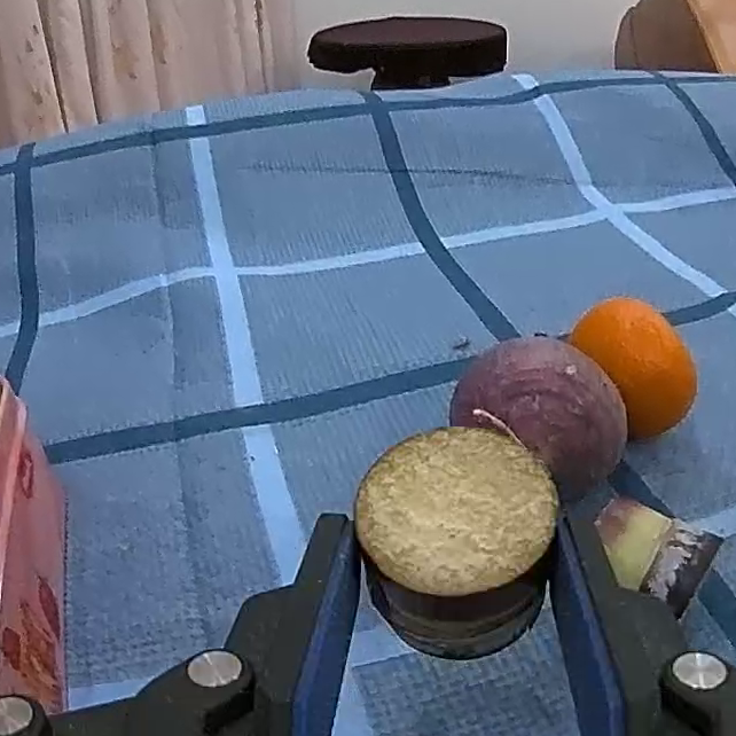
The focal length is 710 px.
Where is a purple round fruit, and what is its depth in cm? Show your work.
Pixel: (533, 389)
Edge pixels: (474, 359), (620, 458)
Apparent size = √((620 - 474)² + (458 - 359)²) = 176 px
Physical size ≈ 4.9 cm
Depth = focal length × physical size / apparent size = 710 × 4.9 / 176 = 19.8 cm
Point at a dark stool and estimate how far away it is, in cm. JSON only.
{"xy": [406, 53], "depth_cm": 189.3}
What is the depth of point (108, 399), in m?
0.251
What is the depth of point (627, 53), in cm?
188.3
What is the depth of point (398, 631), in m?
0.121
